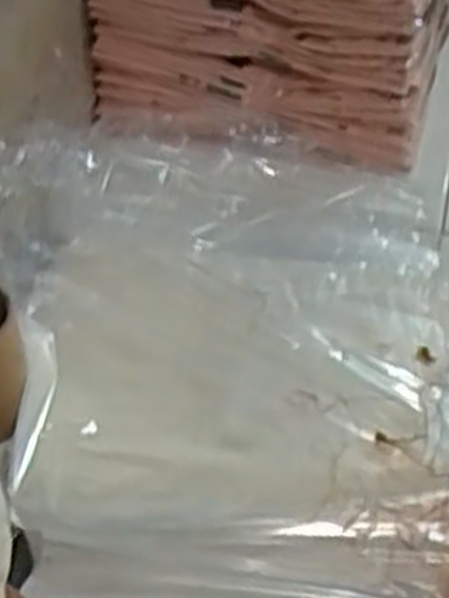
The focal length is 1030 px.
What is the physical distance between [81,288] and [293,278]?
187mm

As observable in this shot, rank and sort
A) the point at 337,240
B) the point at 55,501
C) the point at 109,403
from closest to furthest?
1. the point at 55,501
2. the point at 109,403
3. the point at 337,240

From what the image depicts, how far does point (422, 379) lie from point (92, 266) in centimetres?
30.8

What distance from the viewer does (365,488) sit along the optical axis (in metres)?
0.76

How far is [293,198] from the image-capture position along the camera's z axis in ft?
3.15

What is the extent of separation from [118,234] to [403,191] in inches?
10.73

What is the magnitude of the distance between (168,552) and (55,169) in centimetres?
37.3

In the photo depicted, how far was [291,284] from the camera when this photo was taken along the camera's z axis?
3.038 ft

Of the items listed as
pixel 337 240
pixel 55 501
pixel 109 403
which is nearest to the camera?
pixel 55 501

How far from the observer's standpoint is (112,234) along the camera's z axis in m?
0.94

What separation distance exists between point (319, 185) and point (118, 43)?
24.9cm

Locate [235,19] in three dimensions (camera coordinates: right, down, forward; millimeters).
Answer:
(12, -272, 1003)

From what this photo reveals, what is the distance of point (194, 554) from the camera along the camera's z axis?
2.346 ft

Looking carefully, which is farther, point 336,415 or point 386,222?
point 386,222

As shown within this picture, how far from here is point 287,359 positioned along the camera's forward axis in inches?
33.16

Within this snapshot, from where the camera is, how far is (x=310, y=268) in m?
0.93

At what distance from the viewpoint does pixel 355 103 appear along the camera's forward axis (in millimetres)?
1004

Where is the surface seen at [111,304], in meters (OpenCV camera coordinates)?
(-0.096, 0.005, 0.892)

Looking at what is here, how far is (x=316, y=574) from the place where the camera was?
704 millimetres

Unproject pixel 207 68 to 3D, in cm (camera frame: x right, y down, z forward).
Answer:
(-1.6, -23.2, 104.2)

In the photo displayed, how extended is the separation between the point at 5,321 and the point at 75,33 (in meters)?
0.37

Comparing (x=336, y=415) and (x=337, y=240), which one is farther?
(x=337, y=240)
